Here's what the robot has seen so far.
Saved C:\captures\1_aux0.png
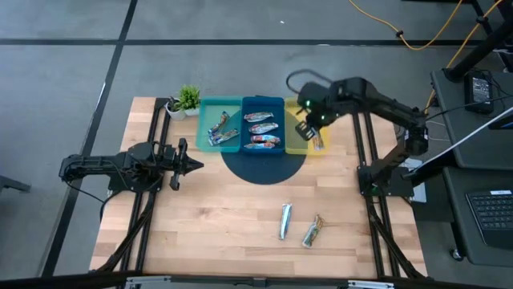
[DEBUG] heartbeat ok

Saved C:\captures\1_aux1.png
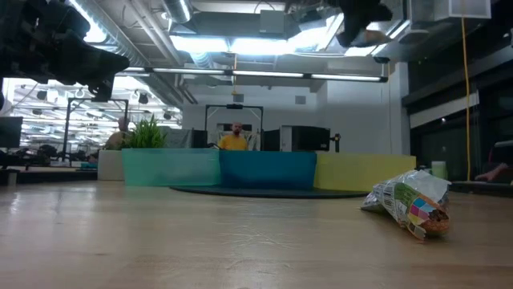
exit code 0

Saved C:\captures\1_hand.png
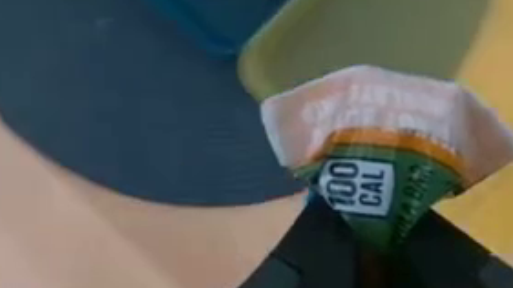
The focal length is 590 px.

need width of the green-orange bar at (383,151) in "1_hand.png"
0.029 meters
